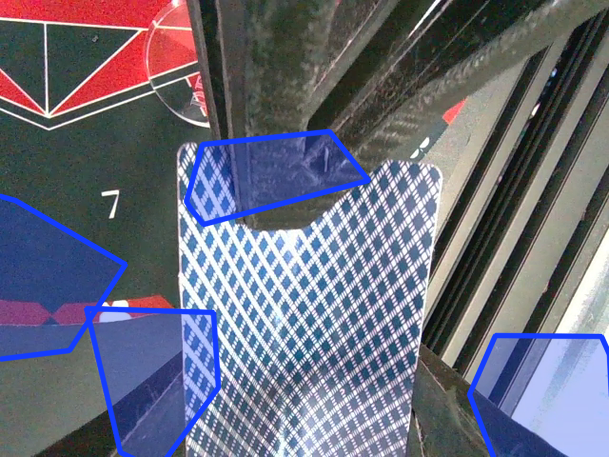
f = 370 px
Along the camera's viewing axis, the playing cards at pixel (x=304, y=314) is 7.9 cm out.
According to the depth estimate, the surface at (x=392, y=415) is 8.2 cm from the camera.
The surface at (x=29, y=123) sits 17.2 cm from the camera.
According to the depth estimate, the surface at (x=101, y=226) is 17.9 cm from the camera.
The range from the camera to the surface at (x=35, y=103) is 17.2 cm.
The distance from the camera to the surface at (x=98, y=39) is 17.3 cm.
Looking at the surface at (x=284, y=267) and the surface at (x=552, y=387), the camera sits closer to the surface at (x=284, y=267).
